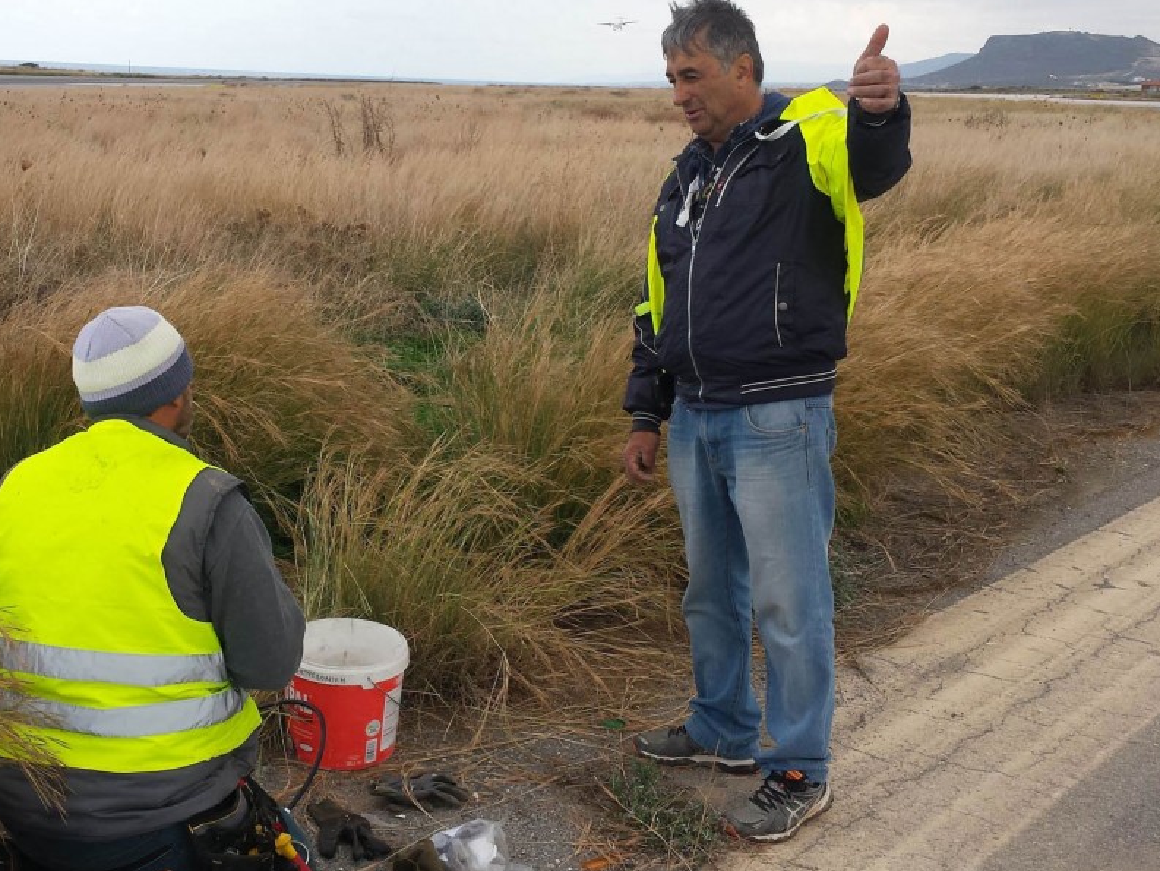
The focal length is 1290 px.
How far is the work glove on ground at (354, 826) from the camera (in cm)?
340.0
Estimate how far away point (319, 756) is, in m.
3.264
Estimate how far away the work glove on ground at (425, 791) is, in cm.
366.6
